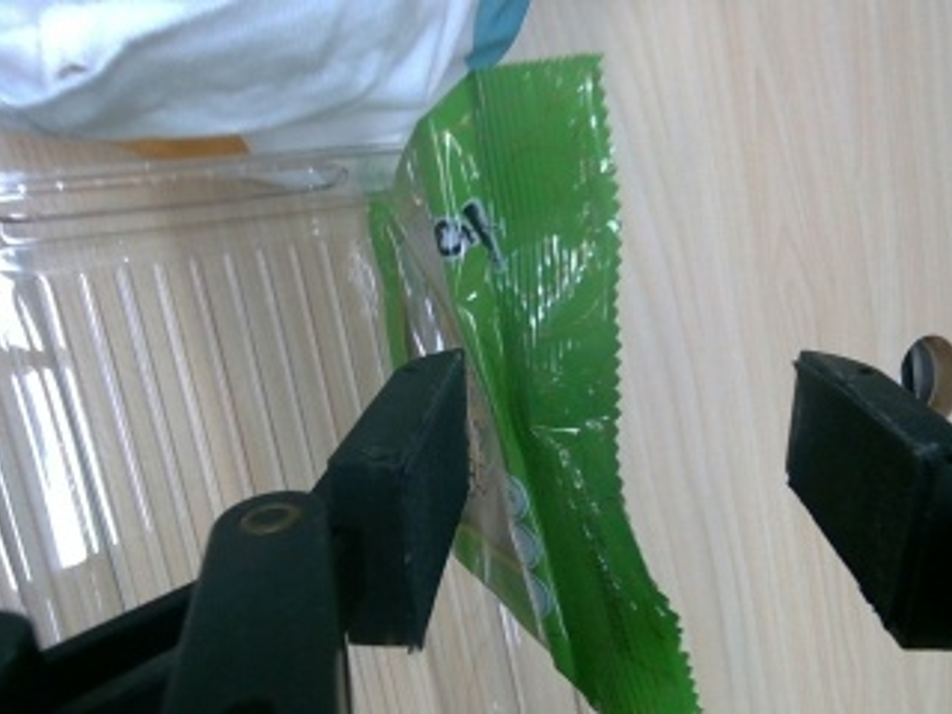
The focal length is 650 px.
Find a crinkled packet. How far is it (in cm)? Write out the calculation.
Position in the image: (498, 215)
Edge pixels: (474, 74), (567, 677)
Span in the image = √((567 - 474)² + (677 - 74)²) = 610 px
Actual span ≈ 10.5 cm
Distance from the camera = focal length × actual span / span in the image = 650 × 10.5 / 610 = 11.2 cm
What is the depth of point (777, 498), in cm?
31.1
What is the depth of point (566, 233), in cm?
10.7
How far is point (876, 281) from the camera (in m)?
0.329
